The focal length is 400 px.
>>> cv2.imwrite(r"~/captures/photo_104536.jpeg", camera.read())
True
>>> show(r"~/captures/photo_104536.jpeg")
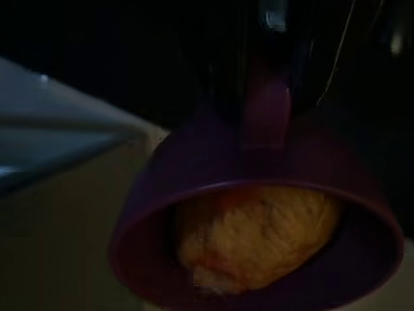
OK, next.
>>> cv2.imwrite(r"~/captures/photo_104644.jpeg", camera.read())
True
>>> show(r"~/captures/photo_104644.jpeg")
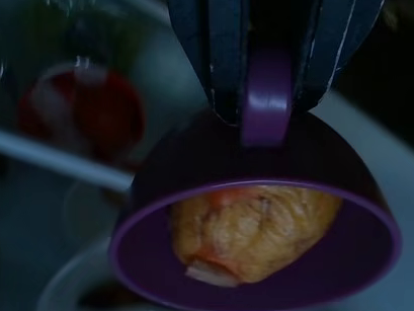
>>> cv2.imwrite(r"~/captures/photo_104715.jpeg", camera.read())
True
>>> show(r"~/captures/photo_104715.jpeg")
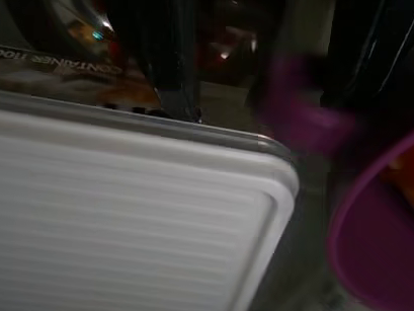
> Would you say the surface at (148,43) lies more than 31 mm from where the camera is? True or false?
true
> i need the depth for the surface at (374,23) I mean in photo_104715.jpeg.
~70 mm
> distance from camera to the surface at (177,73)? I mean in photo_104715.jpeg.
~84 mm
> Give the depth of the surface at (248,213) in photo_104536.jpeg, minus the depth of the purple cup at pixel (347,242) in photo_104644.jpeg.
-27 mm
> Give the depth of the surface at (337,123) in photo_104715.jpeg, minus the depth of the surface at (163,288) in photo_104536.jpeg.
-57 mm
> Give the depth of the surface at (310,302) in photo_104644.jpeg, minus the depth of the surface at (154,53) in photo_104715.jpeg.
78 mm
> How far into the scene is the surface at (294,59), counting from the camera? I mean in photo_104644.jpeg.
~82 mm
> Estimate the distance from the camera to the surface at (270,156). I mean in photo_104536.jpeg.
~88 mm
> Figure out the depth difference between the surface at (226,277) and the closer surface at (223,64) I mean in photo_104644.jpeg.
~69 mm
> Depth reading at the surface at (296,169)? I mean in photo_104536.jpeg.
~86 mm
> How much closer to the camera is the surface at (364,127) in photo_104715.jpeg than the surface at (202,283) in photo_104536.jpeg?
47 mm
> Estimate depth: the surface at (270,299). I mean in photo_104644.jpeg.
~165 mm
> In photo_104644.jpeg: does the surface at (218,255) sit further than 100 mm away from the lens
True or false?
true
